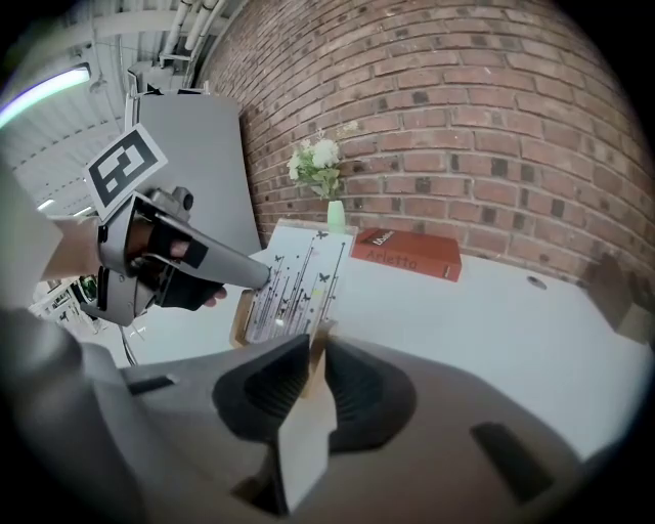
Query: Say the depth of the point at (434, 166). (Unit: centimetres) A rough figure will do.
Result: Approximately 30 centimeters.
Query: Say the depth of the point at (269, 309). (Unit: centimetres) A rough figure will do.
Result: Approximately 14 centimeters.
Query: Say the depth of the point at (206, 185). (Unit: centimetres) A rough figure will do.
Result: Approximately 57 centimeters.
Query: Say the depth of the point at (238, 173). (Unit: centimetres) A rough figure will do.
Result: Approximately 67 centimeters.
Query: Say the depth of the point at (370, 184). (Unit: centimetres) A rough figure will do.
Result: Approximately 42 centimeters.
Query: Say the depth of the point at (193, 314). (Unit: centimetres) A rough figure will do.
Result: Approximately 23 centimeters.
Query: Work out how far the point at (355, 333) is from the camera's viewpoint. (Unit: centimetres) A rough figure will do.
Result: Approximately 18 centimeters.
